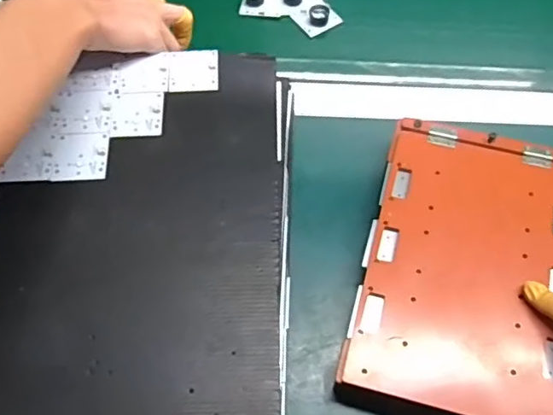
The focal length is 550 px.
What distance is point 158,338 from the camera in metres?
0.401

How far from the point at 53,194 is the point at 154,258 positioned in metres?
0.104

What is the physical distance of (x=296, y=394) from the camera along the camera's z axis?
0.420 metres

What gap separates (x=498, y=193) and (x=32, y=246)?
0.384 metres

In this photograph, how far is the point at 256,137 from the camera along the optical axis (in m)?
0.478

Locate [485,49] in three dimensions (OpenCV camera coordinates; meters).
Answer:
(0.447, -0.337, 1.164)

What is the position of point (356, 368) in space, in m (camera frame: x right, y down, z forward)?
(0.058, 0.118, 0.392)

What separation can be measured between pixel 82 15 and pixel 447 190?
1.078ft

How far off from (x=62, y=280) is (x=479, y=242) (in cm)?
33.0

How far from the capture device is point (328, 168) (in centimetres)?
53.5

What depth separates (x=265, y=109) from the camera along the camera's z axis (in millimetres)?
496

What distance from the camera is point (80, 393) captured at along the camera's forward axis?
0.386 m

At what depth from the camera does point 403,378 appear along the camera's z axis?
0.386 metres

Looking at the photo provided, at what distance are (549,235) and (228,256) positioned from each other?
26.1 cm

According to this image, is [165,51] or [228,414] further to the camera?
[165,51]

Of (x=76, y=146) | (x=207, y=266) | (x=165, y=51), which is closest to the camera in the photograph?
(x=207, y=266)

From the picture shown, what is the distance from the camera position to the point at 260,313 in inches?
15.90

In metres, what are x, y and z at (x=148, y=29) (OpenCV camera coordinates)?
(-0.115, -0.160, 0.505)

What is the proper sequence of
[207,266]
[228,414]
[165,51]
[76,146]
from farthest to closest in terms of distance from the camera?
[165,51], [76,146], [207,266], [228,414]

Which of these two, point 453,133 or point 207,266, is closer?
point 207,266

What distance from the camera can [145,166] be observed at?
46.4 cm

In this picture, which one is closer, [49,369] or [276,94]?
[49,369]

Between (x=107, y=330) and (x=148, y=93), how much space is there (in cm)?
21.7
